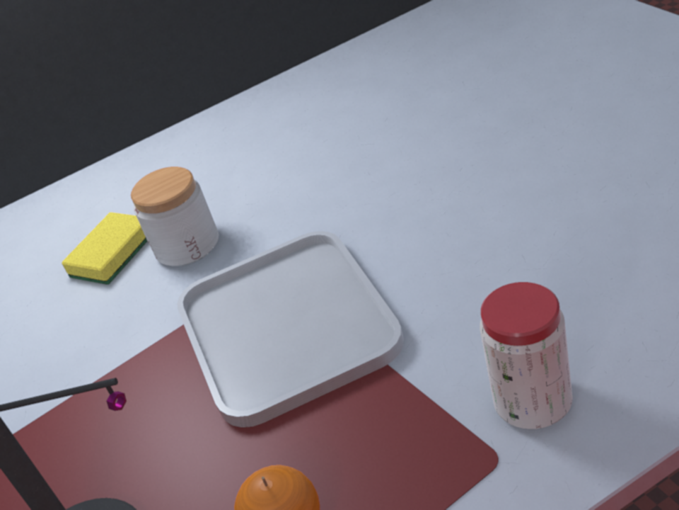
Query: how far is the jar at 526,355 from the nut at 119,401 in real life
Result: 327 mm
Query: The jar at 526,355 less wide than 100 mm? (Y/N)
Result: Y
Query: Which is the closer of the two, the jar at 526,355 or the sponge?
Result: the jar
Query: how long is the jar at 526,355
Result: 133 mm
